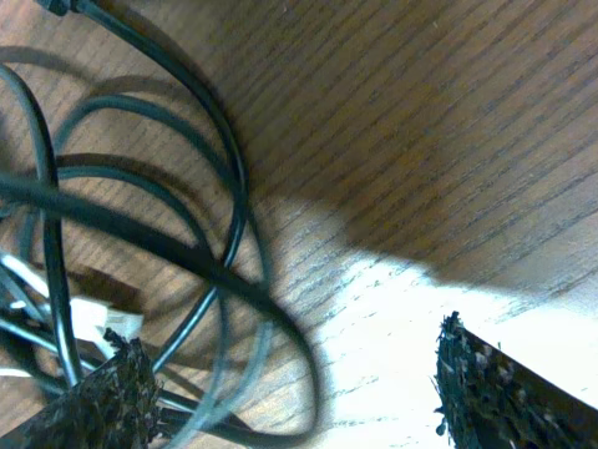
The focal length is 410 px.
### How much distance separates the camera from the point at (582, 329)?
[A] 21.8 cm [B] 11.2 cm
B

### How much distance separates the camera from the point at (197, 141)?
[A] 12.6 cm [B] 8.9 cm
A

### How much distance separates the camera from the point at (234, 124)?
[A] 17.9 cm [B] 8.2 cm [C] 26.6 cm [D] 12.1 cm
D

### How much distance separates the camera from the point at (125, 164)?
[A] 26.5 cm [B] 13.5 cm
B

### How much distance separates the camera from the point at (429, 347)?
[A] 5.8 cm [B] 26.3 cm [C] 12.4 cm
C

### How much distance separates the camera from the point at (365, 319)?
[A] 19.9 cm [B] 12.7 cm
B

